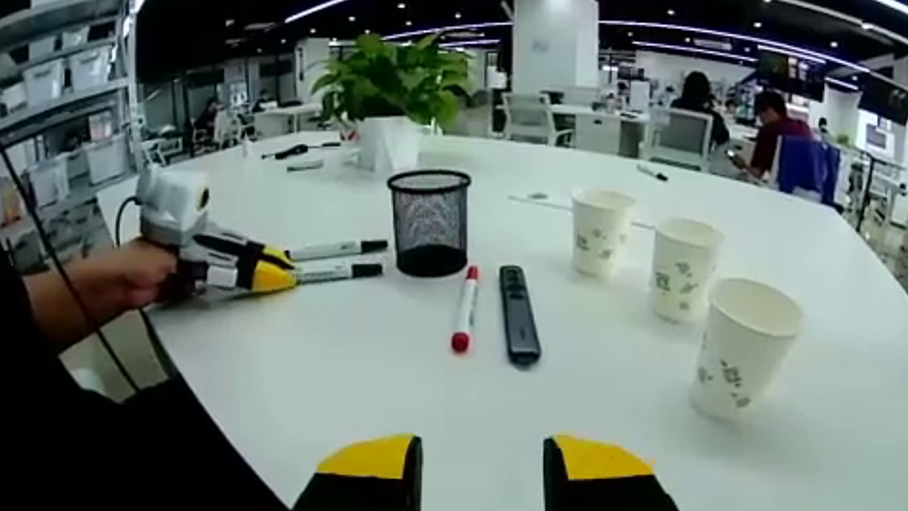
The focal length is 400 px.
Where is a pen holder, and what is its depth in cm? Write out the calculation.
Position in the image: (432, 194)
Edge pixels: (394, 223), (466, 223)
Size in pixels = 466 - 394 = 72 px
Actual size ≈ 7.6 cm
Depth = focal length × actual size / size in pixels = 400 × 7.6 / 72 = 42.2 cm
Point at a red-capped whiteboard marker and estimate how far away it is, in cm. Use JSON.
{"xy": [462, 337], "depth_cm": 30.8}
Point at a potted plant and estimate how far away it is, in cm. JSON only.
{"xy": [390, 88], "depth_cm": 79.0}
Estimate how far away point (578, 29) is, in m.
4.47
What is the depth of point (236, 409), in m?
0.24
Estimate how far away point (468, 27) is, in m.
5.48
